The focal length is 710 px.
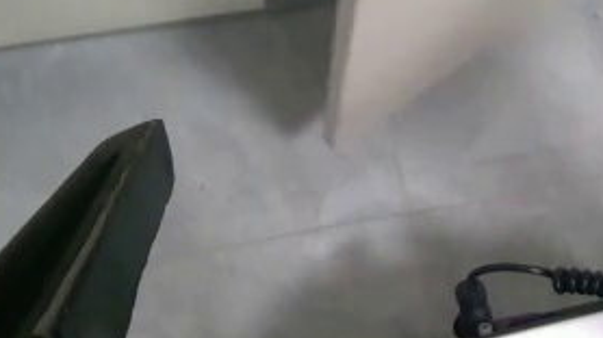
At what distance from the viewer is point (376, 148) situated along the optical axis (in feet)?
2.68

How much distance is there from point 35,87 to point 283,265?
1.121ft

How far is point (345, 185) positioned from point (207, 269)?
0.587ft

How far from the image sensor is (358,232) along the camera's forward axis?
0.79 meters

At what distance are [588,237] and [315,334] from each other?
335 millimetres

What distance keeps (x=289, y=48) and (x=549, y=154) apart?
0.33 meters

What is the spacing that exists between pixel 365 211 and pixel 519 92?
0.789 feet

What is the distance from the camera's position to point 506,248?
78.6 centimetres

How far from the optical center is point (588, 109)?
82.7cm

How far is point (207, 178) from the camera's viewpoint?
0.81 meters

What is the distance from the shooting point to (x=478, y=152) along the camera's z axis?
81.4 centimetres

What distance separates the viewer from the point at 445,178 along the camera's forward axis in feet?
2.65

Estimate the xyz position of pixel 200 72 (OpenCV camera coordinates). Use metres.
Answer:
(-0.114, -0.111, 0.833)

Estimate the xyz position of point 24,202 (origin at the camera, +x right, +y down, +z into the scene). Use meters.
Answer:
(-0.296, 0.037, 0.800)

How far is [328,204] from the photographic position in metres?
0.80

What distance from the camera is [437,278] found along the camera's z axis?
2.554 feet

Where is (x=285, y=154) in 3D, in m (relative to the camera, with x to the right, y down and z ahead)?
(-0.017, -0.016, 0.813)

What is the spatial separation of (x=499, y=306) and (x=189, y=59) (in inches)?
17.87
